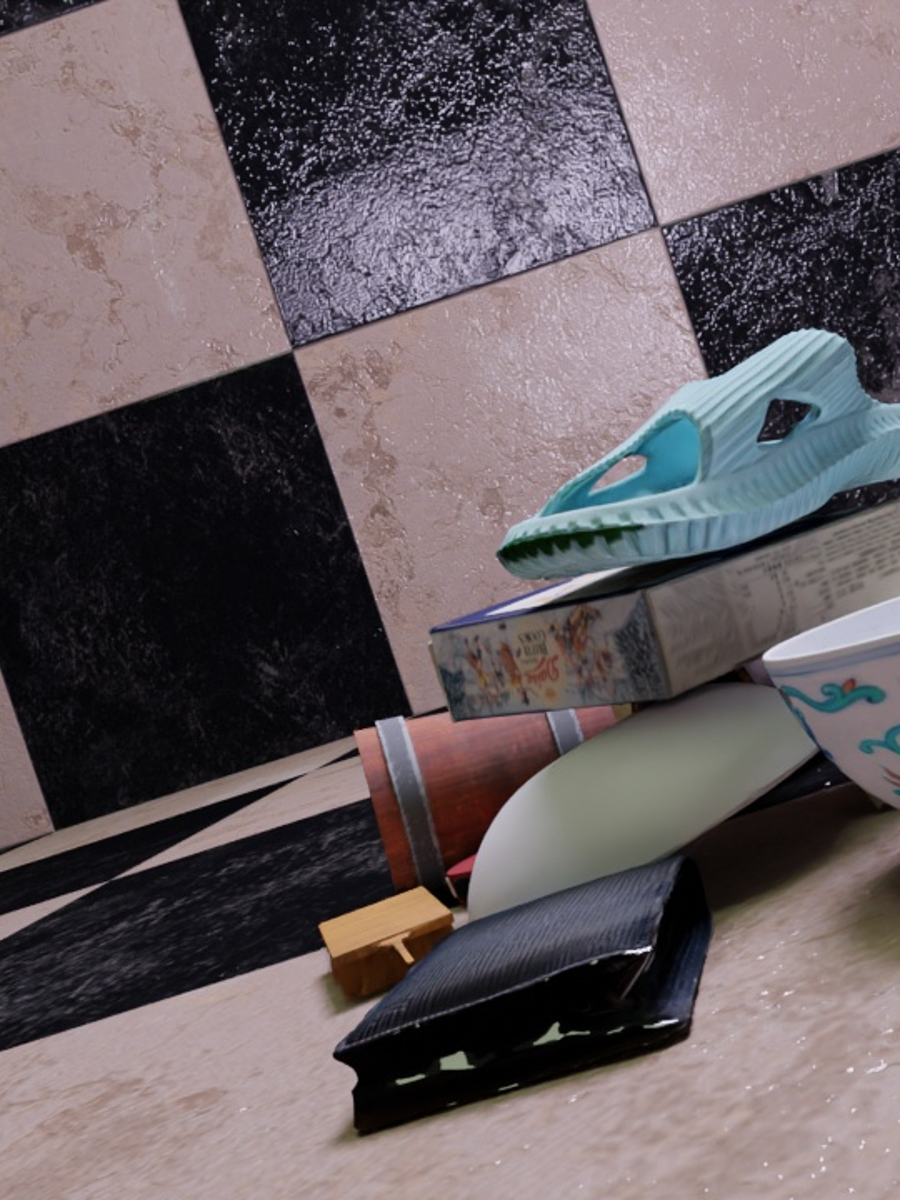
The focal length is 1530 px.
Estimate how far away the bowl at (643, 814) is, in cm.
54.9
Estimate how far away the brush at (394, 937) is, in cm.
54.0
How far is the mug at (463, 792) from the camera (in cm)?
71.0
